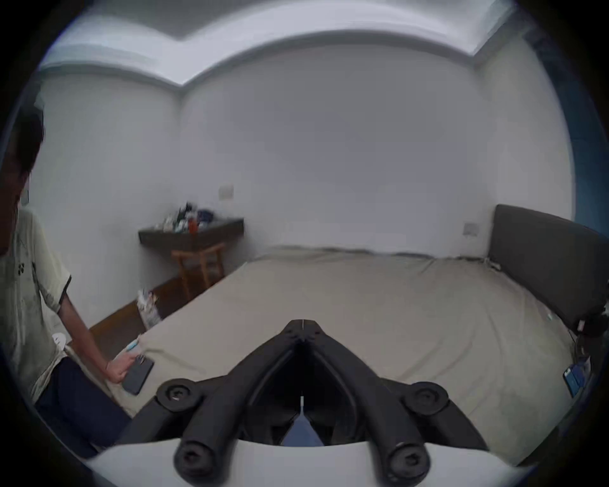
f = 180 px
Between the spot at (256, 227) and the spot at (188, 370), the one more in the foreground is the spot at (188, 370).
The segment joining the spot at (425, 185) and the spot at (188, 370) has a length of 1.66m.
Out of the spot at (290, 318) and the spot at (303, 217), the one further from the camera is the spot at (303, 217).
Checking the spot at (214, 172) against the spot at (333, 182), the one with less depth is the spot at (333, 182).
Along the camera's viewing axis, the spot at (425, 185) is 1.11m out.
